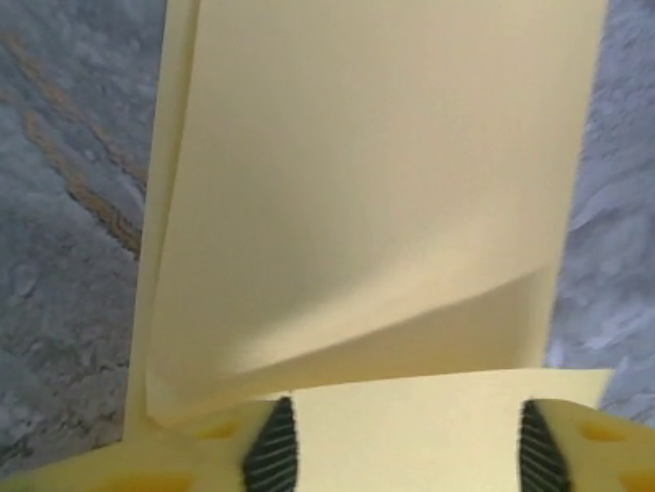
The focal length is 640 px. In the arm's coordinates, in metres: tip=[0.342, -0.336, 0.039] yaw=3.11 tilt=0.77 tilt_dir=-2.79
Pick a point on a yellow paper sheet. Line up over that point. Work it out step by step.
Yellow paper sheet: pixel (387, 58)
Going straight down, the gripper lands at: (318, 380)
Error right in the image ≈ 0.014 m
Error up in the image ≈ 0.054 m
Image right, in the arm's axes = (cos(yaw), sin(yaw)) = (cos(3.11), sin(3.11)) = (-1.000, 0.032)
Image up, in the arm's axes = (-sin(yaw), cos(yaw)) = (-0.032, -1.000)
Move = error right * image right + error up * image up = 0.014 * (-1.000, 0.032) + 0.054 * (-0.032, -1.000) = (-0.016, -0.054) m
Target = tip + move = (0.342, -0.336) + (-0.016, -0.054) = (0.326, -0.390) m
Distance to move = sqrt((-0.016)^2 + (-0.054)^2) = 0.056 m
Already lined up (within 0.02 m)? 0.056 >= 0.02, so no
